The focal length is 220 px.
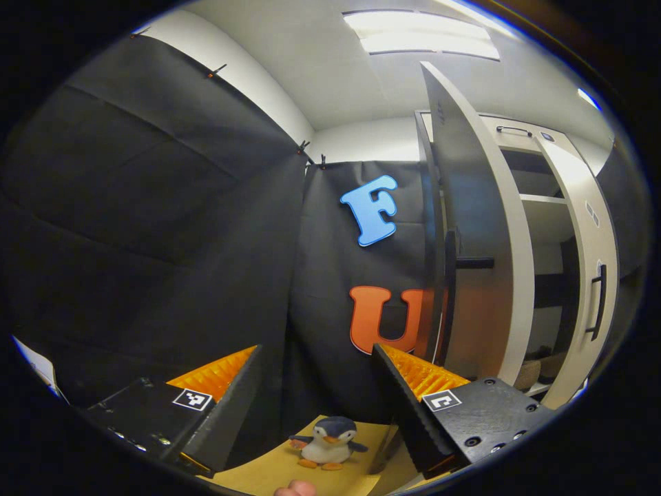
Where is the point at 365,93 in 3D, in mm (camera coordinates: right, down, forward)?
(338, -1633, 1551)

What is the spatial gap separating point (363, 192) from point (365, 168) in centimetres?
19.6

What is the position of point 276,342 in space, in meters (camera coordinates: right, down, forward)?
(-0.207, 0.411, 0.760)

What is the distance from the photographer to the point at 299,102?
1691 millimetres

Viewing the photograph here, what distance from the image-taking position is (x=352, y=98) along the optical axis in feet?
5.376

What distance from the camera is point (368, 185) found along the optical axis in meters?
1.078

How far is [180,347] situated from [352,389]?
712 millimetres

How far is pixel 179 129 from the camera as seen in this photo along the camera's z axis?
415 mm

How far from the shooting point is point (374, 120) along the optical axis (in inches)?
74.78

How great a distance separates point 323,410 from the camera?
29.65 inches

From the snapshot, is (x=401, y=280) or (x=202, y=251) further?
(x=401, y=280)

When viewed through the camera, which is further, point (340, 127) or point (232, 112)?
point (340, 127)

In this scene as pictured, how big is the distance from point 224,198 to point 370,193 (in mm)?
706

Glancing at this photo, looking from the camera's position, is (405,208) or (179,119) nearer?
(179,119)

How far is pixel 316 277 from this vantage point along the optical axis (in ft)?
3.037

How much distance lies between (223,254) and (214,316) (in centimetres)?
21.4

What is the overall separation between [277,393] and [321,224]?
2.846ft

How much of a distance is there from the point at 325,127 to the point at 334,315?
7.202 feet

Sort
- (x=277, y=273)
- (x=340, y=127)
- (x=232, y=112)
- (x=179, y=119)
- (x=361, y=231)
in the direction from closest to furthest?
(x=179, y=119) → (x=232, y=112) → (x=277, y=273) → (x=361, y=231) → (x=340, y=127)

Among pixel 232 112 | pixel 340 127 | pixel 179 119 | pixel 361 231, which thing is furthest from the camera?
pixel 340 127

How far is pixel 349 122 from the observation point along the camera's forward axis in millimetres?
2005

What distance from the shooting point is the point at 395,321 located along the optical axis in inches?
33.50

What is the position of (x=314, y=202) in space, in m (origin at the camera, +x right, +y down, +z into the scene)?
(-0.079, -0.257, 1.065)
